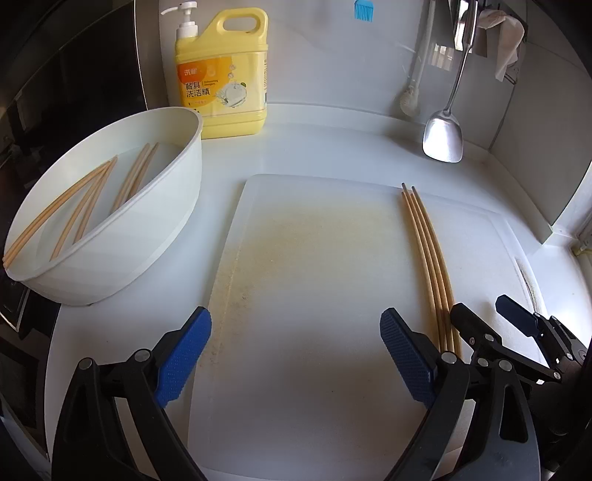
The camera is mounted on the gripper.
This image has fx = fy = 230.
The estimated depth of the spot at (340, 123) from the camera is 14.8 in.
As the crow flies, the spot at (214, 420) to the spot at (151, 142) is 14.0 in.
The estimated depth of the spot at (214, 420) from the camera is 4.0 in.
From where the picture was taken, the spot at (151, 142) is about 10.4 in away.
By my estimate, the spot at (297, 78) is 12.5 in from the camera.
The range from the camera to the spot at (187, 390) is 4.6 in.
The spot at (268, 291) is at a depth of 6.2 in.
Seen from the camera, the spot at (182, 272) lies at a depth of 6.9 in.
